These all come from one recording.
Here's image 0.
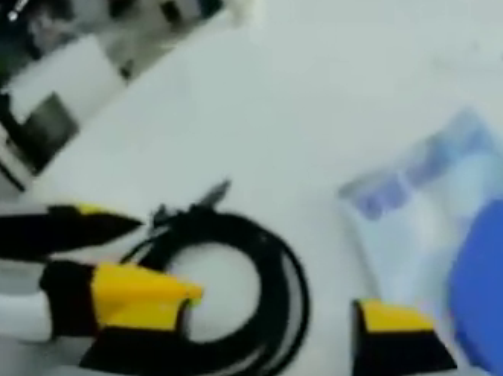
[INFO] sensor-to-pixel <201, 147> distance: 276 mm
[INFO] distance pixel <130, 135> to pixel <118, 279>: 259 mm
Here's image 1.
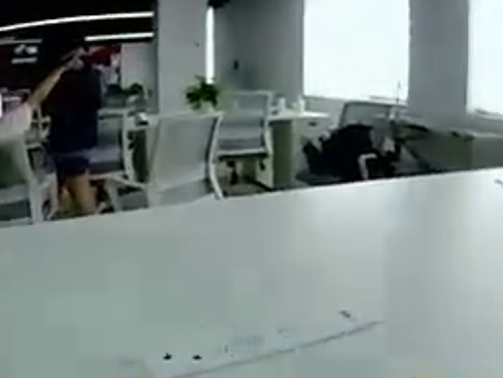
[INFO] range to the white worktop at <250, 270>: 639 mm
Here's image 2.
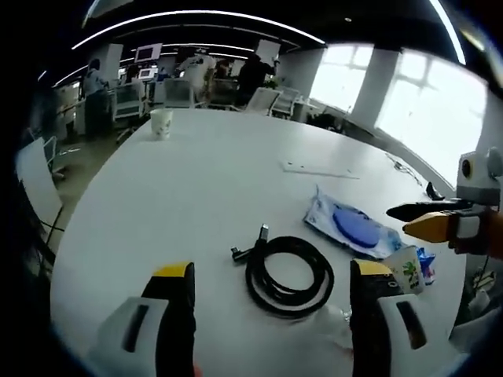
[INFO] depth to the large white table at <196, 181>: 281 mm
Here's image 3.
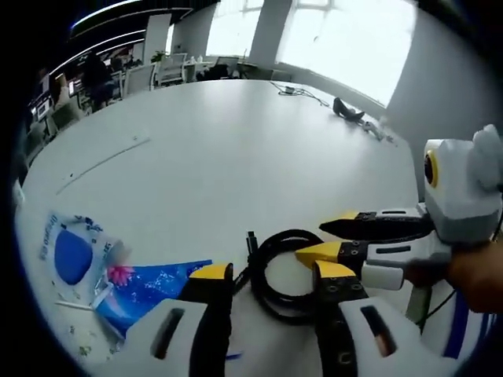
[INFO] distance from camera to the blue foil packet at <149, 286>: 113 mm
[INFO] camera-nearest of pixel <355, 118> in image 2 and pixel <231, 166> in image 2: pixel <231, 166> in image 2
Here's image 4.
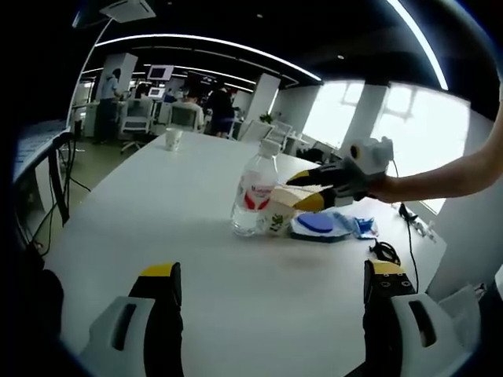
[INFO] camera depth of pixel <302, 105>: 4571 mm
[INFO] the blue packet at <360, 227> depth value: 459 mm
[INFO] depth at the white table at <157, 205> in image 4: 285 mm
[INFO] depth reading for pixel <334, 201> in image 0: 185 mm
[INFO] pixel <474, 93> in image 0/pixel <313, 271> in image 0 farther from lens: pixel <474, 93> in image 0
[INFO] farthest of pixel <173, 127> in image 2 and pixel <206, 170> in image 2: pixel <173, 127> in image 2
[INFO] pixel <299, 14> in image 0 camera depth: 426 mm
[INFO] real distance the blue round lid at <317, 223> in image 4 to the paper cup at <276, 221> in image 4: 150 mm
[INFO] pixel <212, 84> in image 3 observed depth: 719 mm
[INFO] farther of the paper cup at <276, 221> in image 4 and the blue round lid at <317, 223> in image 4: the blue round lid
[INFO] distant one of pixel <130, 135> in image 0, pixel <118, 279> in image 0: pixel <130, 135> in image 0
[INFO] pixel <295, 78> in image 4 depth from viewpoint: 4502 mm
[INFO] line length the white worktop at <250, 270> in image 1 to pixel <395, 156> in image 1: 2418 mm
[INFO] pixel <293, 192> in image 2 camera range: 327 mm
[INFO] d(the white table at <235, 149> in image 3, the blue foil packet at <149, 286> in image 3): 270 mm
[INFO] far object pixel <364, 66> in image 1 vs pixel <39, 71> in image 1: pixel <364, 66> in image 1
